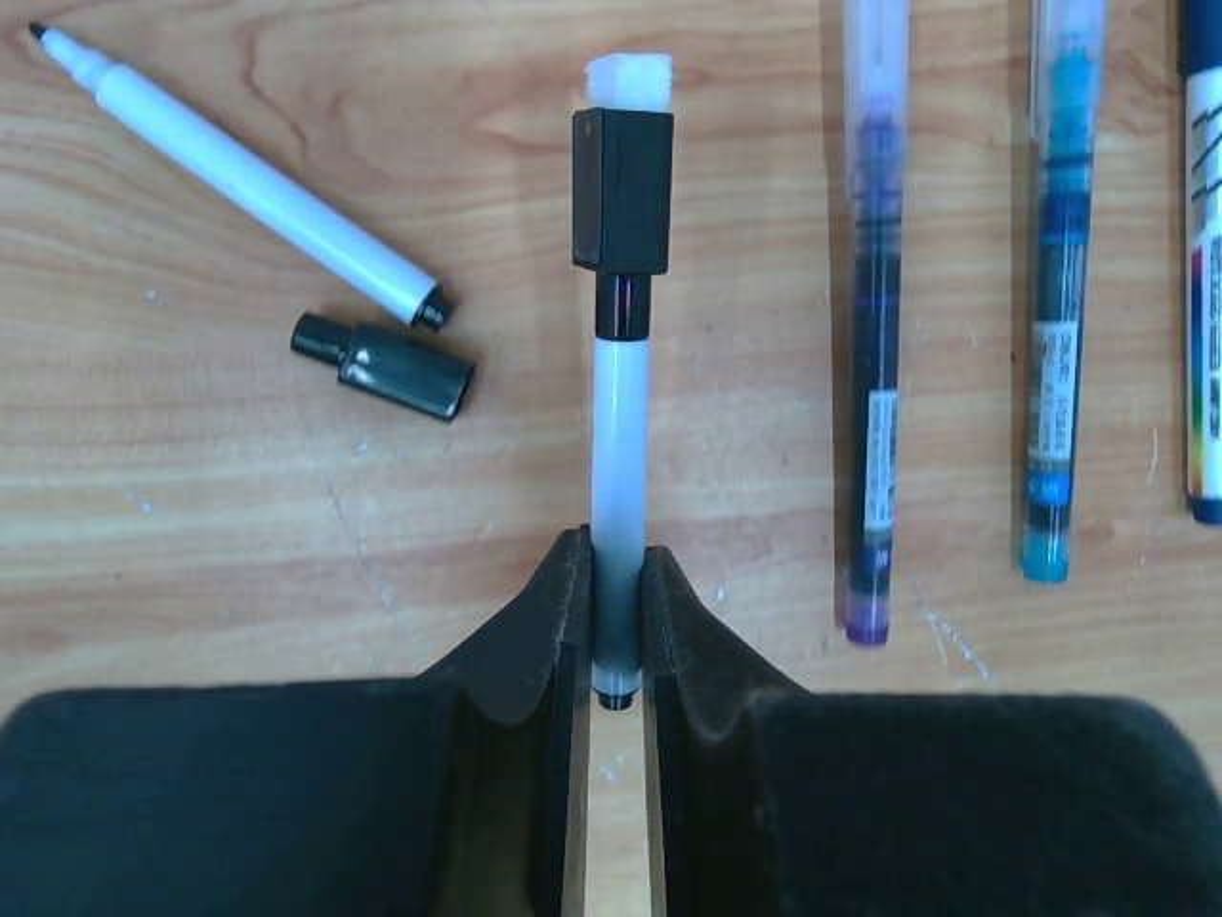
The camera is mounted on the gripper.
Q1. From the image, estimate how long the cap at (379, 362) really is. [centimetres] Roughly is fine.
A1. 3 centimetres

Q2. what's the real distance the pen at (197, 144) to the cap at (379, 362)
[centimetres] Roughly is fine.
A2. 5 centimetres

Q3. What's the distance from my viewpoint to the pen at (197, 144)? [centimetres] Roughly is fine.
A3. 13 centimetres

